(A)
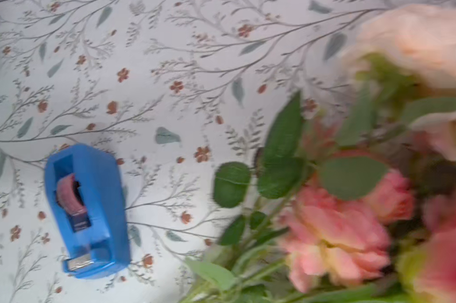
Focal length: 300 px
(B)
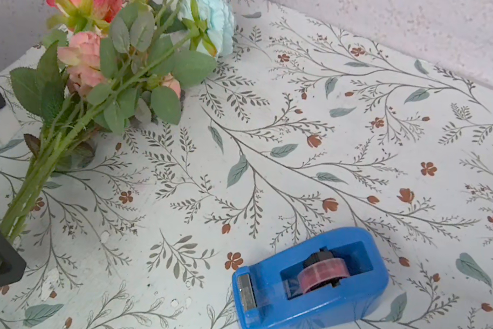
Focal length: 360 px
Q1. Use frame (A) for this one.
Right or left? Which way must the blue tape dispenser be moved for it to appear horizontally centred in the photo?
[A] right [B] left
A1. [A] right

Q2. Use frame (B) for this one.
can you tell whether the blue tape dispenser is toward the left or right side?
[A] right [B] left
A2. [A] right

